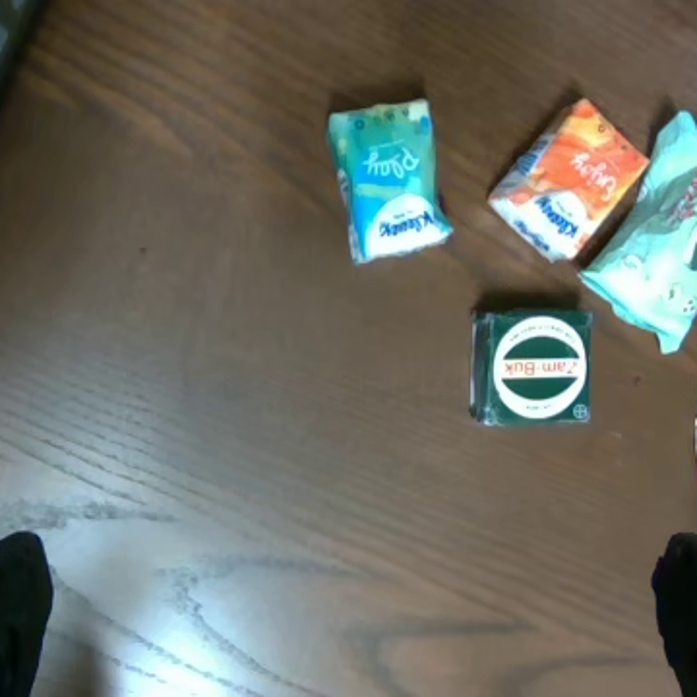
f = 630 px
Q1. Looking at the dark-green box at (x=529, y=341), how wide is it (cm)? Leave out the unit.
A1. 6.6

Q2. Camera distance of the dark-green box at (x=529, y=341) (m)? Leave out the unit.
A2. 0.340

